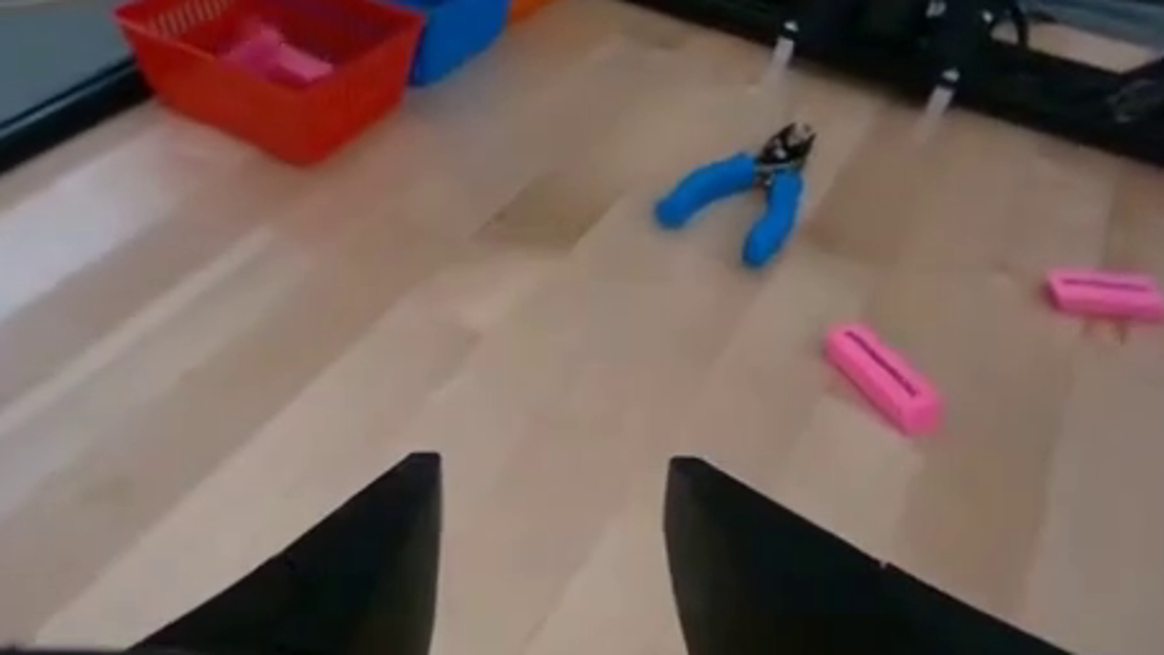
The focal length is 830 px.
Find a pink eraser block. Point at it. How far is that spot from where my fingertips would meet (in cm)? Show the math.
Where the fingertips would meet: at (550, 492), depth ≈ 11.0 cm
Pink eraser block: at (894, 387), depth ≈ 36.1 cm
Forward = object depth - fingertip depth = 36.1 - 11.0 = 25.1 cm
Right of the fingertips ≈ 17.4 cm
Down from the fingertips ≈ -0.1 cm
Straight-line distance = √(forward² + right² + down²) = √(25.1² + 17.4² + (-0.1)²) = 30.5 cm
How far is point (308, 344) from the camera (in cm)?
37.9
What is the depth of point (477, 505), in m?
0.323
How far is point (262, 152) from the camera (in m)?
0.482
